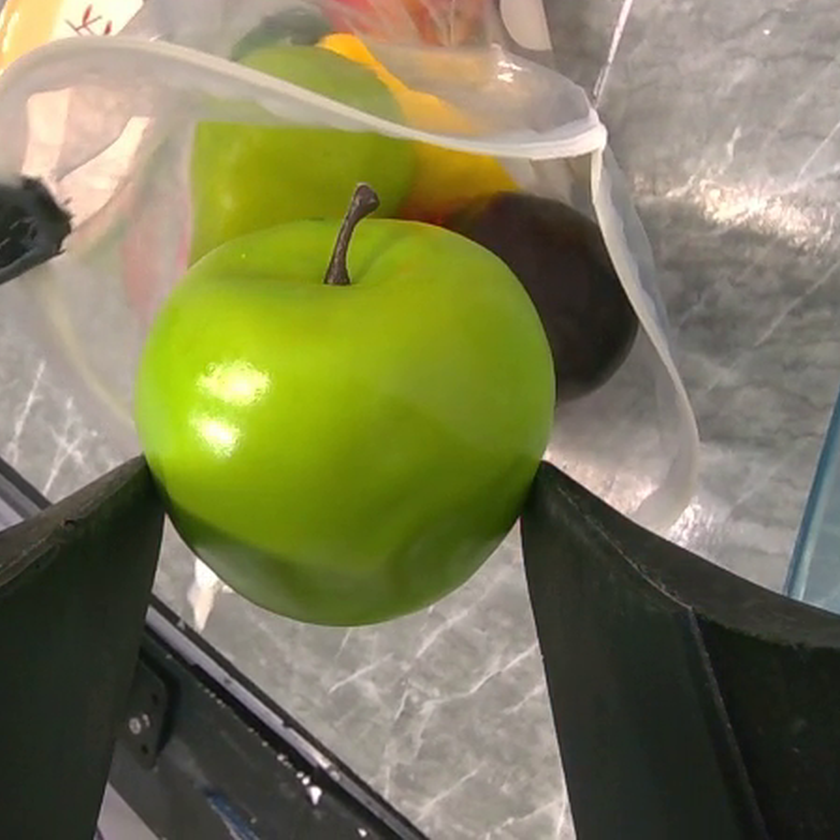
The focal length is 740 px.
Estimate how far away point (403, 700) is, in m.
0.356
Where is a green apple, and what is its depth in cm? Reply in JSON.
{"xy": [345, 405], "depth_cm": 11.0}
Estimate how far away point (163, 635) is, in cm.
46.7
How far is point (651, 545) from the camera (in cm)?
9.7
